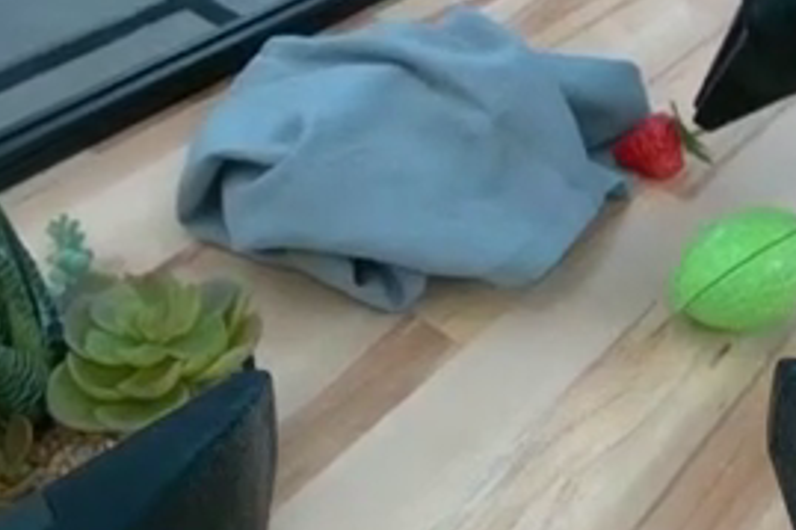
In real life, the one that is shorter in length out of the green fruit located at (747, 279) and the grey cloth located at (398, 161) is the green fruit.
The potted plant, when compared with the grey cloth located at (398, 161) in the photo, sits on the left.
Toward the green fruit located at (747, 279), the grey cloth located at (398, 161) must move in the image in this vertical direction: down.
To reach the potted plant, the green fruit located at (747, 279) would have to move horizontally in the image, toward the left.
The green fruit located at (747, 279) is the target; the vertical direction the potted plant needs to travel in the image is up.
